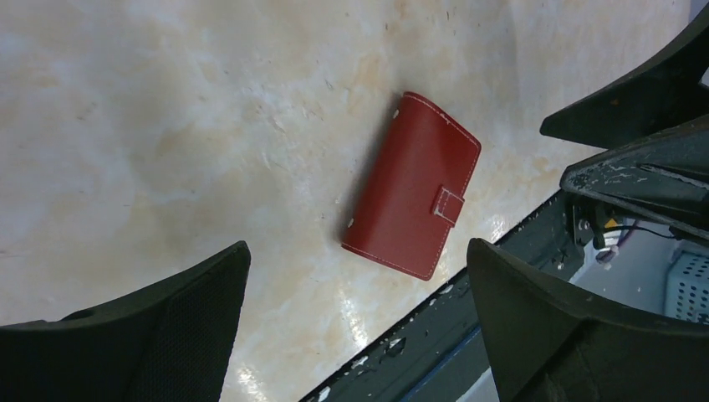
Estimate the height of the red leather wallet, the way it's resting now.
I'd say 2.5 centimetres.
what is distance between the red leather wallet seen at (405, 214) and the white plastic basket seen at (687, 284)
Around 69.8 centimetres.
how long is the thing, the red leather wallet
Probably 10.3 centimetres.
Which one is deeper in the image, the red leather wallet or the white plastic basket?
The white plastic basket is deeper.
